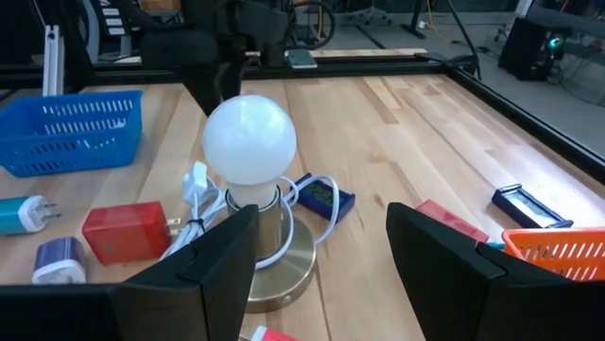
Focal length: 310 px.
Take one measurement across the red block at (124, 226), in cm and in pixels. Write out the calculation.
True size ≈ 5.0 cm
Opposite edges: (122, 205), (129, 261)
Apparent size = √((129 - 122)² + (261 - 205)²) = 56 px
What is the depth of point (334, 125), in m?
0.47
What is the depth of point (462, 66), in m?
0.64
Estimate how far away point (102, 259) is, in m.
0.26
